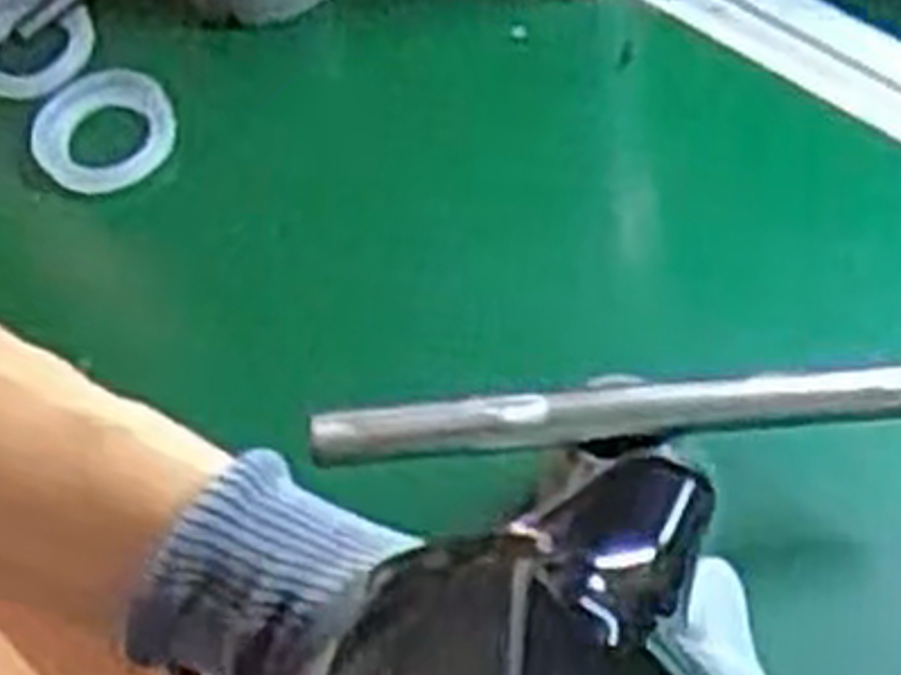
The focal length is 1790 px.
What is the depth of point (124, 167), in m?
0.743
